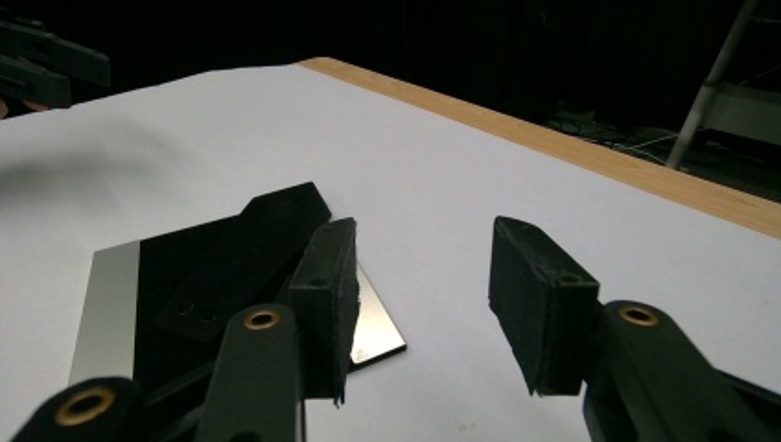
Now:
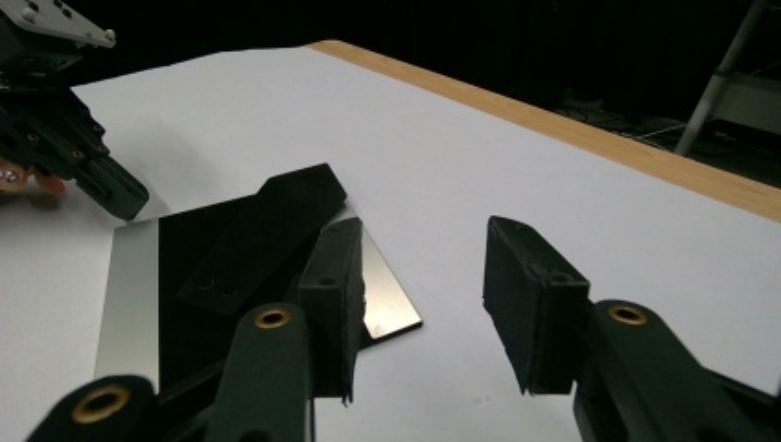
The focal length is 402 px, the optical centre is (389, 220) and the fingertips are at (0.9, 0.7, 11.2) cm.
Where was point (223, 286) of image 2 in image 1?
[203, 311]
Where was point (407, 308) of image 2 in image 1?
[391, 331]
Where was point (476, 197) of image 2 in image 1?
[464, 214]
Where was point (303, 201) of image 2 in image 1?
[287, 221]
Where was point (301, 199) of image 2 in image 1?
[285, 219]
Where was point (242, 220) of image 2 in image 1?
[224, 241]
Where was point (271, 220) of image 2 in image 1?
[254, 241]
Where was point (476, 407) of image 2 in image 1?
[460, 435]
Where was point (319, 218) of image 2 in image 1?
[303, 238]
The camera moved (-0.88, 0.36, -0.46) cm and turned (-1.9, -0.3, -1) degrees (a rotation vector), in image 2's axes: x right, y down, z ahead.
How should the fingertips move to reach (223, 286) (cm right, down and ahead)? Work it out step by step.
In image 1: (203, 311)
Lens distortion: small
Corrected for the turn = (203, 311) rotated by (1.9, 0.3, 1) degrees = (205, 294)
Disparity in x = 205 - 223 = -18 px
Pixels from centre = 205 - 389 = -184 px
Depth = (focal length * move right - pixels from centre * move ahead) / disparity = (402 * (-0.88) - (-184) * (-0.46)) / (-18) = (-353.76 - 84.64) / (-18) = -438.4 / (-18) = 24.4 cm
Right of the camera = (x - centre x) * depth / focal length = (223 - 389) * 24.4 / 402 = -10.1 cm
Down from the camera = (y - centre y) * depth / focal length = (286 - 220) * 24.4 / 402 = 4.0 cm
Offset = (right, down, depth) - fingertips = (-10.1, 4.0, 24.4) - (0.9, 0.7, 11.2) = (-11.0, 3.3, 13.2) cm
Between the fingers? no
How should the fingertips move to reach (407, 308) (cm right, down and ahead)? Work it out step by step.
In image 1: (391, 331)
Lens distortion: small
Corrected for the turn = (391, 331) rotated by (1.9, 0.3, 1) degrees = (391, 317)
Disparity in x = 391 - 407 = -16 px
Pixels from centre = 391 - 389 = 2 px
Depth = (focal length * move right - pixels from centre * move ahead) / disparity = (402 * (-0.88) - 2 * (-0.46)) / (-16) = (-353.76 - (-0.92)) / (-16) = -352.84 / (-16) = 22.1 cm
Right of the camera = (x - centre x) * depth / focal length = (407 - 389) * 22.1 / 402 = 1.0 cm
Down from the camera = (y - centre y) * depth / focal length = (308 - 220) * 22.1 / 402 = 4.8 cm
Offset = (right, down, depth) - fingertips = (1.0, 4.8, 22.1) - (0.9, 0.7, 11.2) = (0.1, 4.1, 10.9) cm
Between the fingers? no
